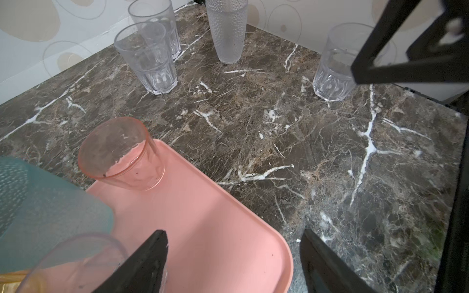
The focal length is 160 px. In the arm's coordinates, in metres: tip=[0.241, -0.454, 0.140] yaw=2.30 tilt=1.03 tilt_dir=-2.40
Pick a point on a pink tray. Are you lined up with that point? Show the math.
Pink tray: pixel (215, 215)
Where the gripper would land if it went straight down: (234, 250)
Gap right in the picture ≈ -0.023 m
Gap up in the picture ≈ 0.038 m
Picture right, in the arm's axes = (cos(yaw), sin(yaw)) = (cos(2.30), sin(2.30)) = (-0.666, 0.746)
Picture up, in the arm's axes = (-sin(yaw), cos(yaw)) = (-0.746, -0.666)
Move = gap right * picture right + gap up * picture up = -0.023 * (-0.666, 0.746) + 0.038 * (-0.746, -0.666) = (-0.013, -0.042) m
Target = tip + move = (0.241, -0.454) + (-0.013, -0.042) = (0.228, -0.496) m
Distance to move = sqrt((-0.013)^2 + (-0.042)^2) = 0.044 m
Lined up (within 0.02 m)? 0.044 >= 0.02, so no
